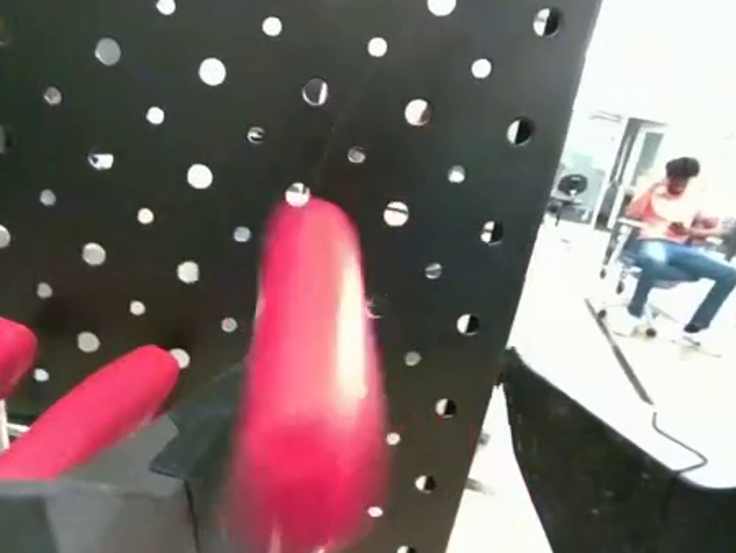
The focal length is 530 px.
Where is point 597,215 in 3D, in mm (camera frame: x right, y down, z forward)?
(1767, -469, 4160)

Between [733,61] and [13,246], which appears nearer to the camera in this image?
[13,246]

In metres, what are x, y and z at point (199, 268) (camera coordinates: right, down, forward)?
(-0.045, -0.002, 0.138)

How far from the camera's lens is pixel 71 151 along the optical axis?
0.129 metres

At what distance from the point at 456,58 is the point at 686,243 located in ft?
13.980

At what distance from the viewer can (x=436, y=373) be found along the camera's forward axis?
146 millimetres

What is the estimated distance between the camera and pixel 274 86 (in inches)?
4.97

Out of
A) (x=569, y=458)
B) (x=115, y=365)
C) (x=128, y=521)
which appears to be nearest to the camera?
(x=128, y=521)

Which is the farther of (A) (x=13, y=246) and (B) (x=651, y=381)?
(B) (x=651, y=381)

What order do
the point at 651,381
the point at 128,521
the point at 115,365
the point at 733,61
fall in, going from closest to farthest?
the point at 128,521 < the point at 115,365 < the point at 651,381 < the point at 733,61

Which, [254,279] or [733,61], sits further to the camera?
[733,61]

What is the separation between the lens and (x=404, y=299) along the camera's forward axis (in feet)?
0.463

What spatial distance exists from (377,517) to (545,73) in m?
0.129

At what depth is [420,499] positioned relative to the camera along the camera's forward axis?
0.511 ft

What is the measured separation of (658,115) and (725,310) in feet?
4.681

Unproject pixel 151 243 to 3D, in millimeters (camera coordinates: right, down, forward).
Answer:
(-57, -9, 136)

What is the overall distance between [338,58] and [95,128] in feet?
0.205

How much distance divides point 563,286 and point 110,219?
4363 millimetres

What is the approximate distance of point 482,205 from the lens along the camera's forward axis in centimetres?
13.4

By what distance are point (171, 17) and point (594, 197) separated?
4.473 meters

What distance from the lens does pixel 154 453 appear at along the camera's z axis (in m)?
0.062

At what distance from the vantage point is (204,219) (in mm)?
135

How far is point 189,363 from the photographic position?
145 mm
